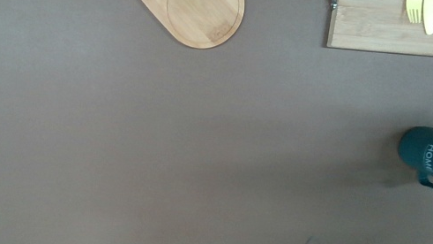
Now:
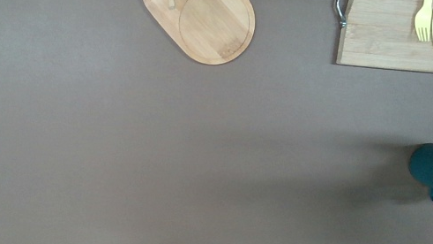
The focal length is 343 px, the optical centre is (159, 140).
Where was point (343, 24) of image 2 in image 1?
[334, 6]
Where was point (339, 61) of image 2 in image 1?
[330, 44]
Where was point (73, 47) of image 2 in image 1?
[58, 31]
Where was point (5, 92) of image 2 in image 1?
out of view
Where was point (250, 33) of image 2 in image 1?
[240, 15]
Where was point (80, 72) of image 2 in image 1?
[66, 57]
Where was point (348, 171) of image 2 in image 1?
[338, 156]
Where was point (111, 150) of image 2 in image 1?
[99, 137]
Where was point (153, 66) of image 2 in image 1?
[140, 51]
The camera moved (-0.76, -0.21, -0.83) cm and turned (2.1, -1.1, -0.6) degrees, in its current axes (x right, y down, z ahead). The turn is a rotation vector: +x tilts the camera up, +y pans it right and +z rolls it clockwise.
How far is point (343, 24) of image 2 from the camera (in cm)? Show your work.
Match in image 1: (334, 6)
Lens distortion: small
Corrected for the turn = (334, 6) rotated by (-2.1, 1.1, 0.6) degrees = (341, 21)
Parallax in y = 21 - 24 = -3 px, too small to triangulate
Depth by eye: about 57.3 cm
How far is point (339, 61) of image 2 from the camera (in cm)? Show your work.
Match in image 1: (330, 44)
Lens distortion: small
Corrected for the turn = (330, 44) rotated by (-2.1, 1.1, 0.6) degrees = (338, 58)
Parallax in y = 58 - 61 = -3 px, too small to triangulate
Depth by eye: about 58.2 cm
